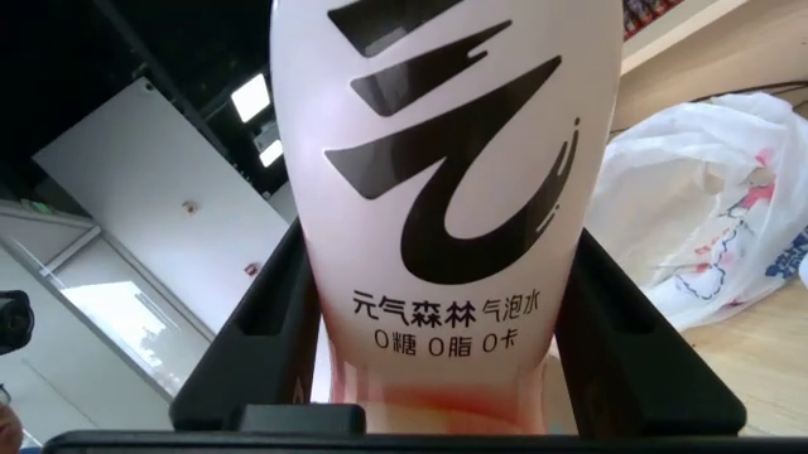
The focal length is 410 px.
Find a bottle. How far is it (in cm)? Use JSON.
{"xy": [445, 95], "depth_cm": 5.9}
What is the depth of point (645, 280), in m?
0.499
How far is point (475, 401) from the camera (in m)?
0.089
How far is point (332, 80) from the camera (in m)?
0.061
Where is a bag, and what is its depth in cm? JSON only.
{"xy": [697, 215], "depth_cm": 52.2}
